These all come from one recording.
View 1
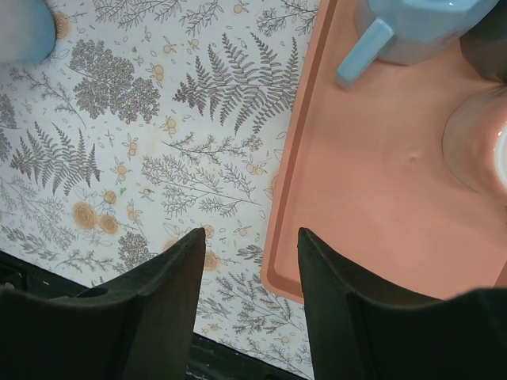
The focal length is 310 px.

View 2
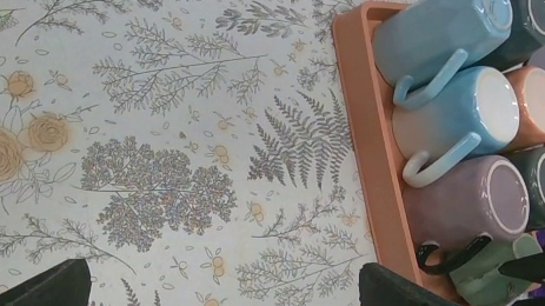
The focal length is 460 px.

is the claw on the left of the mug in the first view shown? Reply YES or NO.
YES
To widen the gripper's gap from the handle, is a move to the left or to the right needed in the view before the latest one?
left
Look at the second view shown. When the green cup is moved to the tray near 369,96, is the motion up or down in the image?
up
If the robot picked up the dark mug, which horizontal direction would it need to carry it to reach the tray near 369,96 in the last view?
left
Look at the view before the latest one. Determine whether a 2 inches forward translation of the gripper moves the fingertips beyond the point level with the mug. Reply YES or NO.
NO
